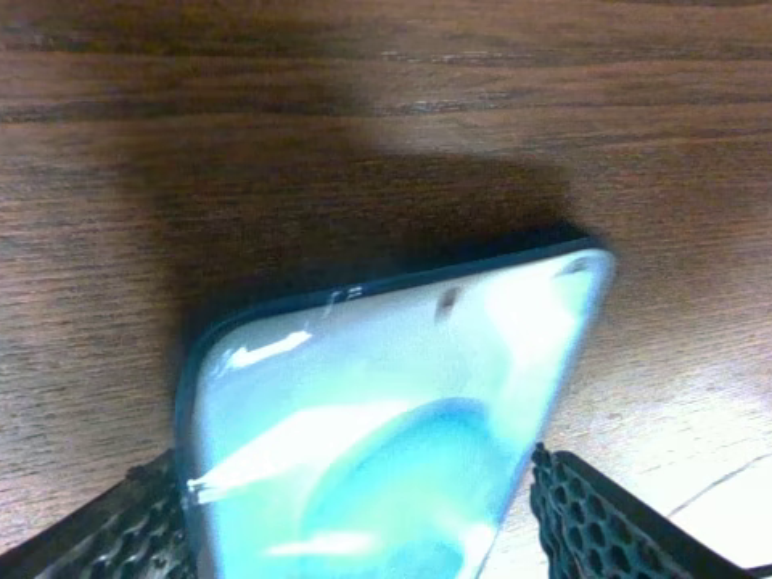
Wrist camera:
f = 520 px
Current distance from fingertips to the phone (cm)?
Answer:
Estimated at 1.8 centimetres.
